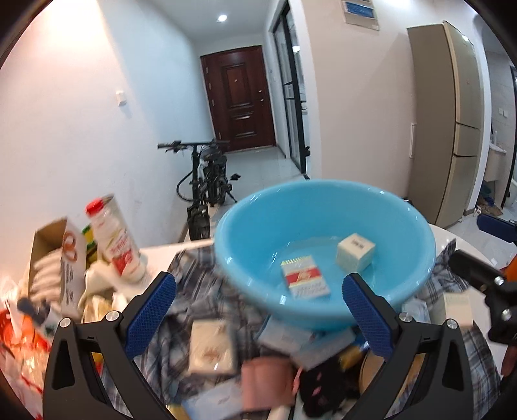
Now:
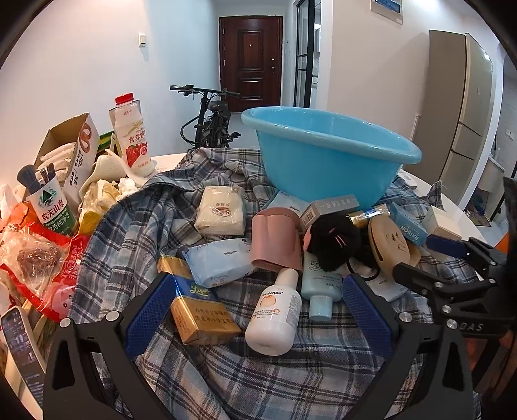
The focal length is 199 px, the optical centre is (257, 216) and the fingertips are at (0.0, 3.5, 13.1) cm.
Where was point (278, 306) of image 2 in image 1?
out of view
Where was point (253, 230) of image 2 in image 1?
[242, 380]
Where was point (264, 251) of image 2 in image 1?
[255, 400]
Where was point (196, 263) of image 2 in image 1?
[194, 413]
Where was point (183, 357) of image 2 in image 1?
out of view
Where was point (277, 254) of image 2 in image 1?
[267, 398]
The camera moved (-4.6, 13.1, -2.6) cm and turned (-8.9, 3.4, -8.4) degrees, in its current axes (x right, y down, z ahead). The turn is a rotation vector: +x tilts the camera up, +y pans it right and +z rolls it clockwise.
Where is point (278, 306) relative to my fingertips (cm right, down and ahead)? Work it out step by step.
Same point in image 1: out of view, so can't triangulate
Depth by eye ≈ 14.5 cm
Right of the camera ≈ 1.7 cm
Down from the camera ≈ 7.1 cm
From the fingertips = (right, down, depth) − fingertips = (1.7, 7.1, 14.5) − (0.0, 3.5, 13.1) = (1.7, 3.6, 1.4) cm
If I closed now, would that point be between the fingertips? no
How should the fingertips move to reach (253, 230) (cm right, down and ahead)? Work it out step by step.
Same point in image 1: (242, 380)
Lens distortion: too large to triangulate
Depth by eye ≈ 21.1 cm
Right of the camera = (x − centre x) × depth / focal length = (253 − 257) × 21.1 / 199 = -0.4 cm
Down from the camera = (y − centre y) × depth / focal length = (230 − 216) × 21.1 / 199 = 1.5 cm
From the fingertips = (right, down, depth) − fingertips = (-0.4, 1.5, 21.1) − (0.0, 3.5, 13.1) = (-0.4, -2.0, 8.0) cm
If I closed now, would that point be between the fingertips? no
